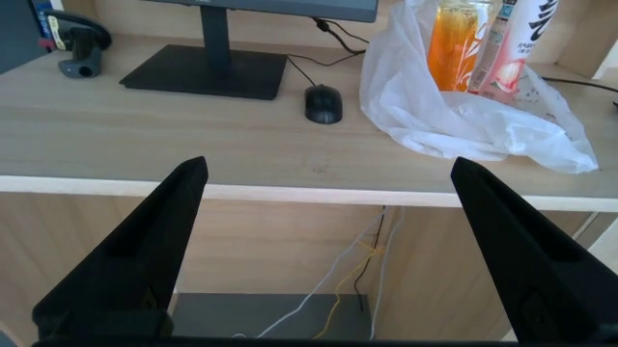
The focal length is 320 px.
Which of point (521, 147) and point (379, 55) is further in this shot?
point (379, 55)

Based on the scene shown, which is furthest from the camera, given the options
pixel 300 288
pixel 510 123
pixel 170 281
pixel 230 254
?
pixel 300 288

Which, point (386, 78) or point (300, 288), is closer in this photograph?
point (386, 78)

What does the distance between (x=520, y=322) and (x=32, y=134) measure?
0.450m

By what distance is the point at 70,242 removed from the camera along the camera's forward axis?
0.589 meters

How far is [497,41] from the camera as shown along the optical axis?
16.86 inches

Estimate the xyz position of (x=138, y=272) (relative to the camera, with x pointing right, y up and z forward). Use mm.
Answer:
(-41, -22, 77)

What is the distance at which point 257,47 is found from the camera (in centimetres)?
63.8

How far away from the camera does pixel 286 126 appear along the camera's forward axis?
0.402m

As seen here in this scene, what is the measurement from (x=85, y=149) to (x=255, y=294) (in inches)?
37.44

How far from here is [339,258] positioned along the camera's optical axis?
3.486 ft

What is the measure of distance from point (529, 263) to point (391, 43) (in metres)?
0.425

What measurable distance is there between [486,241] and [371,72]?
403 millimetres

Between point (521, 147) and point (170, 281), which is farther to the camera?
point (521, 147)

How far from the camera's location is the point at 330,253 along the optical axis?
105.3 centimetres

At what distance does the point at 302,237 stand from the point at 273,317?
12.88 inches

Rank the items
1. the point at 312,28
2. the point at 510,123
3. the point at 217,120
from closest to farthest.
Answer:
the point at 510,123 → the point at 217,120 → the point at 312,28

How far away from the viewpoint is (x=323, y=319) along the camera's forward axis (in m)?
1.103

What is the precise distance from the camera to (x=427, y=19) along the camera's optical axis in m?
0.410

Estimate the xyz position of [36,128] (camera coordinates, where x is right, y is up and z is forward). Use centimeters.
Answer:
(-30.2, 6.2, 35.4)

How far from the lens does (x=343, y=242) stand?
101.7 centimetres

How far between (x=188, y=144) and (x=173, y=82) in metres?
0.164

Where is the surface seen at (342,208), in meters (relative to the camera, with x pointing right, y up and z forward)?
(0.103, -0.076, 0.933)
